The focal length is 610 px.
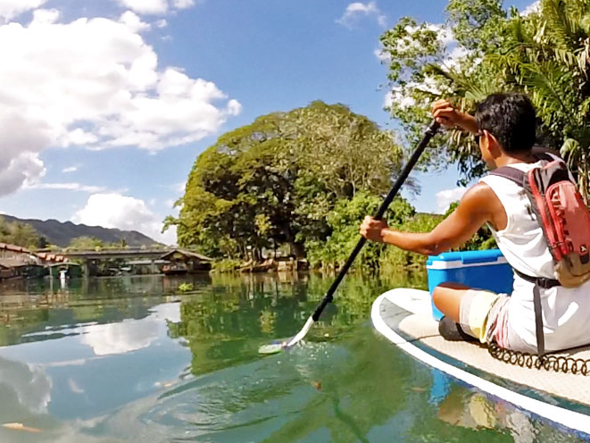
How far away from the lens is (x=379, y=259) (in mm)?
20147

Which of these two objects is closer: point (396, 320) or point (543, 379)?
point (543, 379)

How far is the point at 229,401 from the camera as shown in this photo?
295 centimetres

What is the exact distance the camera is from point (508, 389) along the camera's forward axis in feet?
7.76

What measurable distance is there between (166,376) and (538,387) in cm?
219

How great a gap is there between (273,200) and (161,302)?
20683 millimetres

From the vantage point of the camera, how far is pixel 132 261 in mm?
39672

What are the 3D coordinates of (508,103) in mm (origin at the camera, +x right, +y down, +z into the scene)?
(893, -496, 2475)

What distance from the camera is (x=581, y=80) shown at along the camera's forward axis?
12.2 metres

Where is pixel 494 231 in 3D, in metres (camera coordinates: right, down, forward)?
(0.87, 0.04, 2.59)

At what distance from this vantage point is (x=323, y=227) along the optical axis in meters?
27.3

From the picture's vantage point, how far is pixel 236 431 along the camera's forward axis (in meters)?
2.51

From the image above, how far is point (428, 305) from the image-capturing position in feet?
15.2

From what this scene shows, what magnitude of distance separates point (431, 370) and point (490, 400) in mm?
607

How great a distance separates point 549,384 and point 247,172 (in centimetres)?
2884

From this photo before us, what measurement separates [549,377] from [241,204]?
29.0m

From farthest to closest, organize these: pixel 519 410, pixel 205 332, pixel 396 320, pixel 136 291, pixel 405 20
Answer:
pixel 405 20
pixel 136 291
pixel 205 332
pixel 396 320
pixel 519 410

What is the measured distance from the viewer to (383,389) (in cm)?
290

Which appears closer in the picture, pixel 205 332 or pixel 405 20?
pixel 205 332

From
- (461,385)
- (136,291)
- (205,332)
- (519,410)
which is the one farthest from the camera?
(136,291)

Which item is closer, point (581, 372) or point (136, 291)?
point (581, 372)

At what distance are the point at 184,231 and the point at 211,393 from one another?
96.3 feet

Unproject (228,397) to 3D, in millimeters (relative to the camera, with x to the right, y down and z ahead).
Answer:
(-311, 850, 3011)
